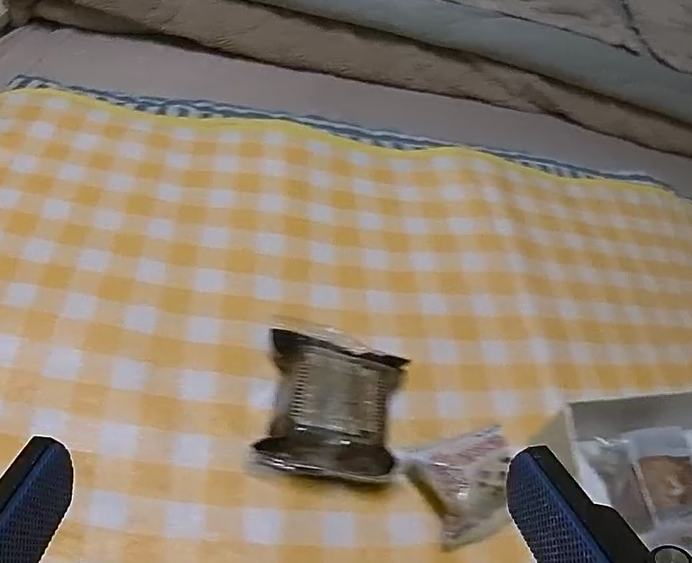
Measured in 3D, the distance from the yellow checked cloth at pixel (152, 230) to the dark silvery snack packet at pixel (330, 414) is 184 mm.
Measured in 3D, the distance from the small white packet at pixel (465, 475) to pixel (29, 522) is 237 mm.
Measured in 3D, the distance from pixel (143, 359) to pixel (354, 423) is 126 mm.
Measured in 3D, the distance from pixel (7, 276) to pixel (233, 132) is 236 mm.
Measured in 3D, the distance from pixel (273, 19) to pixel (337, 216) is 320 mm.
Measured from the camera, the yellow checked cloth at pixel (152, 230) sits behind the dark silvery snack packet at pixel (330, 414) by 84 mm.
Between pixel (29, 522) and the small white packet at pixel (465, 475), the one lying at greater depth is the small white packet at pixel (465, 475).
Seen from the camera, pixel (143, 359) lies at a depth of 295 mm.
